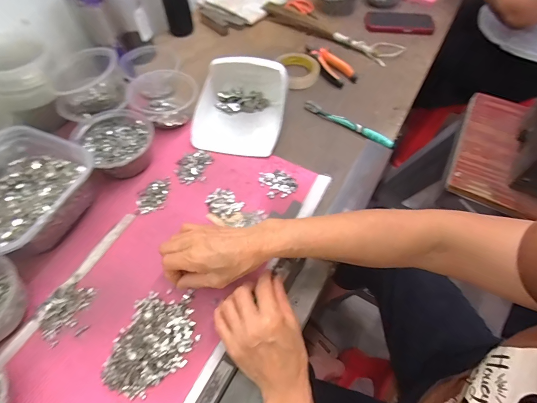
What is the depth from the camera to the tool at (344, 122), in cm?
56.9
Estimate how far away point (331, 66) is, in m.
0.658
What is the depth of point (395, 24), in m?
0.776
